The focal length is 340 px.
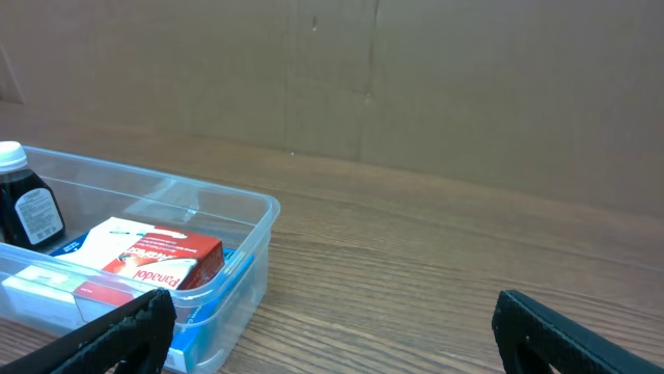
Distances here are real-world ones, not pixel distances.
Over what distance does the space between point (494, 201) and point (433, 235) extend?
16.9cm

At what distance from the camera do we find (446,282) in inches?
14.56

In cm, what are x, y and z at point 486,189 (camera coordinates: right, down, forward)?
(27.1, 0.7, 57.9)

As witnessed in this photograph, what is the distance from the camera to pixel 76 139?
64.2cm

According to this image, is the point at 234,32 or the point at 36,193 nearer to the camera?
the point at 36,193

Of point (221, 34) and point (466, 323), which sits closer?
point (466, 323)

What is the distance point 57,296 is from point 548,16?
2.115 ft

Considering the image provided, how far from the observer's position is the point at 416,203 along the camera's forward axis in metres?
0.521

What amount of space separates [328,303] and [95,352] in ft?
0.919

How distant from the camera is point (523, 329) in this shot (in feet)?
0.261

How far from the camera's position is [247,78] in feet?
2.048

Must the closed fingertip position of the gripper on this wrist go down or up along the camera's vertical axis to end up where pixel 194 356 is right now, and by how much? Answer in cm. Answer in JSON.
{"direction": "down", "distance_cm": 9.0}

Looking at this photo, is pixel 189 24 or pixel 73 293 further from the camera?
pixel 189 24

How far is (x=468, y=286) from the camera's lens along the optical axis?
1.205ft

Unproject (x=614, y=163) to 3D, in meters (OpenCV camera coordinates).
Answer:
(0.453, -0.035, 0.528)

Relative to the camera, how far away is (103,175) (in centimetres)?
35.0

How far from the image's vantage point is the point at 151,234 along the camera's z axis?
301 millimetres

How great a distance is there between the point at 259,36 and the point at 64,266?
1.583ft

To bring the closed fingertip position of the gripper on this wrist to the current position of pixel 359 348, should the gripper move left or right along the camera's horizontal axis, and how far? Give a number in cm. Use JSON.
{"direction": "right", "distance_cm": 2.7}

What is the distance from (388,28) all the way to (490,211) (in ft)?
1.070

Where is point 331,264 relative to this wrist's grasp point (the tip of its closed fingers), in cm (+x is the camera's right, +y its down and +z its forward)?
(0.3, 5.4, 28.8)

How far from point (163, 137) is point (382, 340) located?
0.591 m

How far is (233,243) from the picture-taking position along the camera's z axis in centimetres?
34.5

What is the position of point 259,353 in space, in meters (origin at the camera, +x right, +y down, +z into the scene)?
(-0.057, 0.139, 0.278)

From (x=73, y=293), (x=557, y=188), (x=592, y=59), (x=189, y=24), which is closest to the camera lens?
(x=73, y=293)

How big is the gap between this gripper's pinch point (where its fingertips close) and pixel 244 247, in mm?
157

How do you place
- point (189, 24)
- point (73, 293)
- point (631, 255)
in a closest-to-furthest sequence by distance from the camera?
point (73, 293)
point (631, 255)
point (189, 24)
